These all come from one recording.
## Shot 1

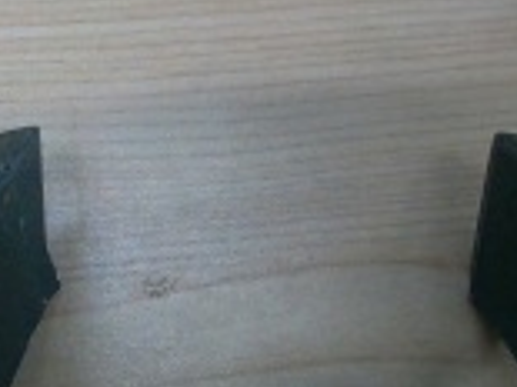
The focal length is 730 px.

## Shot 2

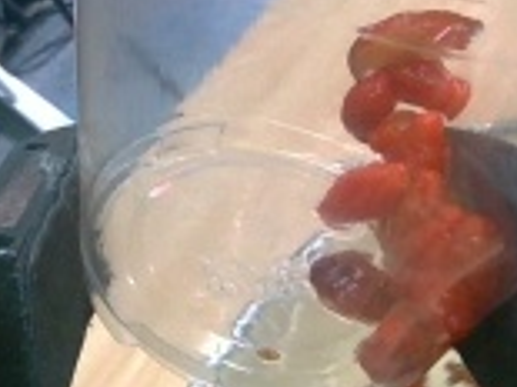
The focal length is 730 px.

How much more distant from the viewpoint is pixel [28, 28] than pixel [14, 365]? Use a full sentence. Along the optical axis, pixel [28, 28] is offset behind pixel [14, 365] by 1.960 m.
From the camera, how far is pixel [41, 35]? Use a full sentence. Pixel [41, 35] lies at roughly 1.973 m from the camera.
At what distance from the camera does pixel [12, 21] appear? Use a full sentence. Relative to the camera, pixel [12, 21] sits at a depth of 2.034 m.
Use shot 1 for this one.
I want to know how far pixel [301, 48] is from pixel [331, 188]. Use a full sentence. As the crow flies, pixel [301, 48] to pixel [331, 188] is 0.028 m.
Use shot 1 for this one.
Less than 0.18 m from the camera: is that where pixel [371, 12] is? yes
